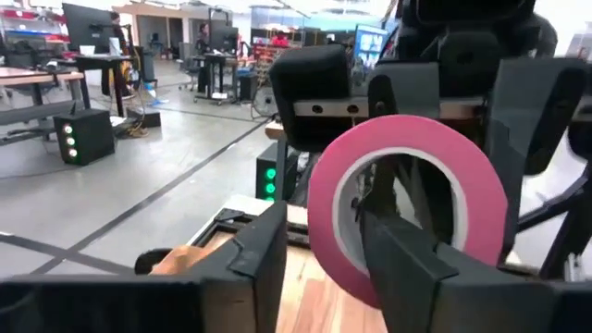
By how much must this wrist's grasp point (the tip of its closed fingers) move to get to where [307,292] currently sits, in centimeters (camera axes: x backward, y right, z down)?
(-46.7, 0.8, 21.9)

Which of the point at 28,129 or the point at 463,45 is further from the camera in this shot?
the point at 28,129

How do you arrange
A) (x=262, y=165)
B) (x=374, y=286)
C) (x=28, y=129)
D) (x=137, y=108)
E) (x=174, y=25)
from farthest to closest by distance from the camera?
(x=174, y=25) > (x=137, y=108) > (x=28, y=129) > (x=262, y=165) > (x=374, y=286)

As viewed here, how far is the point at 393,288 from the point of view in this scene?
7.9 cm

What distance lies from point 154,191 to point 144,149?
115.5 centimetres

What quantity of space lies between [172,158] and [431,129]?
3583 millimetres

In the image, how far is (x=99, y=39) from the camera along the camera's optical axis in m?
3.710

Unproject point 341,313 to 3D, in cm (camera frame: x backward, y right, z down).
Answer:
(-53.8, 7.9, 25.9)

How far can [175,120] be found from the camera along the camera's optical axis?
484.3 cm

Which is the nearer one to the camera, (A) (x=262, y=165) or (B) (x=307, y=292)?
(B) (x=307, y=292)

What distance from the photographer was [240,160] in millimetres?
3508

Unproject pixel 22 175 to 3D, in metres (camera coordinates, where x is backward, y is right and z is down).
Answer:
(-2.718, -2.525, 0.055)

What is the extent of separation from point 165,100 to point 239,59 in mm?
1551

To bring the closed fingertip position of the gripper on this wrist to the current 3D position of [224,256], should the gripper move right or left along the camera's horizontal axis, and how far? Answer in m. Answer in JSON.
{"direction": "left", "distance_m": 0.027}

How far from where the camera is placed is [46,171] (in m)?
2.819

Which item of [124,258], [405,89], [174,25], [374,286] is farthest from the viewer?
[174,25]

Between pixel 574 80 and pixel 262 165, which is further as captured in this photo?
pixel 262 165

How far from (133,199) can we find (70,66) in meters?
2.028

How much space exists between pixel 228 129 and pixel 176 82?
6.552 ft

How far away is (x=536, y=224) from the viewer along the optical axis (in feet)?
1.823

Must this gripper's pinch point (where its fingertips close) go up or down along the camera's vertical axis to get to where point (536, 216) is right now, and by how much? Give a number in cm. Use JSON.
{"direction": "down", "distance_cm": 6.9}

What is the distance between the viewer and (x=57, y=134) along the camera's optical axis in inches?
114.04

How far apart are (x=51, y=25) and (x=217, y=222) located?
4.903 meters

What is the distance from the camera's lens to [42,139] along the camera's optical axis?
3.525 metres

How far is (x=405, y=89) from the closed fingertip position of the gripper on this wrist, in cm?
6.7

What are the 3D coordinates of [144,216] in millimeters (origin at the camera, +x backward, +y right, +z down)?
(-2270, -1167, 362)

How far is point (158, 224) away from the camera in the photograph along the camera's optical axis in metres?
2.195
